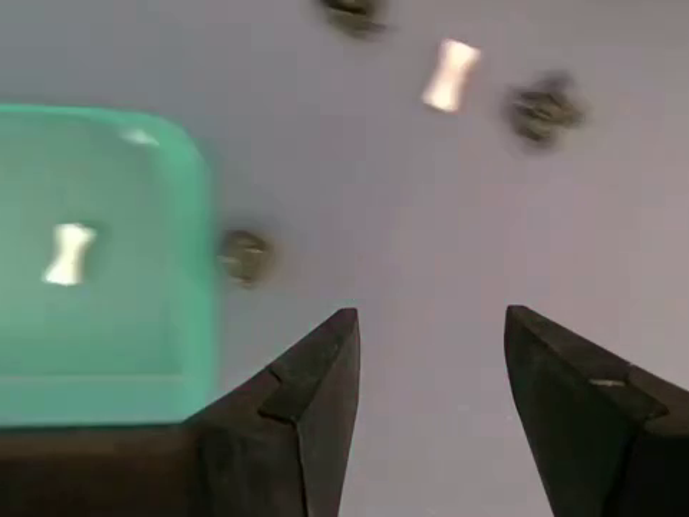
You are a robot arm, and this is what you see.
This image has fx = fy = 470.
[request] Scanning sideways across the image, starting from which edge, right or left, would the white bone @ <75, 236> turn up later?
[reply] right
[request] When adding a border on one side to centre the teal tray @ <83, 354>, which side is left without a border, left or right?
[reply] right
